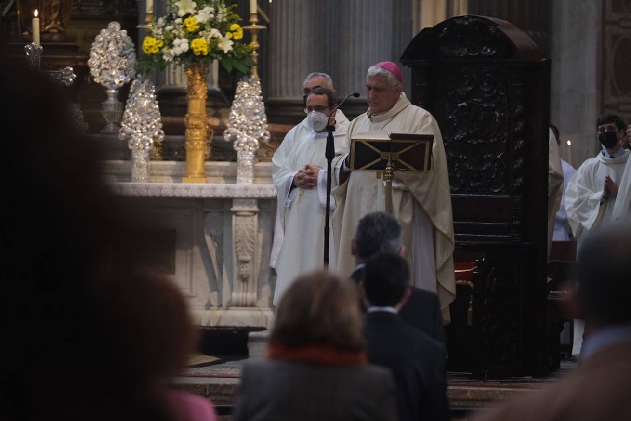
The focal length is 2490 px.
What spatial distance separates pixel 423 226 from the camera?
14.9 metres

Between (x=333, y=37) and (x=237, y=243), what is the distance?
6345 mm

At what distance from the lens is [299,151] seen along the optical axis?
18.0 meters

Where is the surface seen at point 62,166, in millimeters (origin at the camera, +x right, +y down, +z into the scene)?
(-179, -31, 1763)

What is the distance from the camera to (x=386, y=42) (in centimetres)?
2420

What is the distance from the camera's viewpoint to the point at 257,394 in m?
5.75

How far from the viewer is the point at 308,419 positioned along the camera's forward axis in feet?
18.4

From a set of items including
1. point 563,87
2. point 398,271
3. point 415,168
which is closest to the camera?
point 398,271

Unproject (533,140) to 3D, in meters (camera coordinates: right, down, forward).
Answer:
(1.45, -0.47, 16.55)

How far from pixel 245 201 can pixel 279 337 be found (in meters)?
13.5

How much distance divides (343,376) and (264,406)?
19 centimetres

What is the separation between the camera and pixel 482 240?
54.4 ft

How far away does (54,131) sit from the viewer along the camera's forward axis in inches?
70.4

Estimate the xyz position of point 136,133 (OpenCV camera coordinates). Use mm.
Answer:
(-1417, -611, 19672)

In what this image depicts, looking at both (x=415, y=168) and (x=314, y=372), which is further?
(x=415, y=168)

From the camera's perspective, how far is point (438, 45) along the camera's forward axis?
16.8 meters

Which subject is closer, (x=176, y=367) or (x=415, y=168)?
(x=176, y=367)

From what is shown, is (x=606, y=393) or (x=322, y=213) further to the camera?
(x=322, y=213)

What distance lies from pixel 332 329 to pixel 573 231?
653 inches

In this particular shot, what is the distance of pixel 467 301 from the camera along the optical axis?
56.2ft

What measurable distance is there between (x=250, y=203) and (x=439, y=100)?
107 inches

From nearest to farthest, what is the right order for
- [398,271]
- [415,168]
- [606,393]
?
[606,393], [398,271], [415,168]

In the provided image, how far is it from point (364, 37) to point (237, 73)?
1379 millimetres
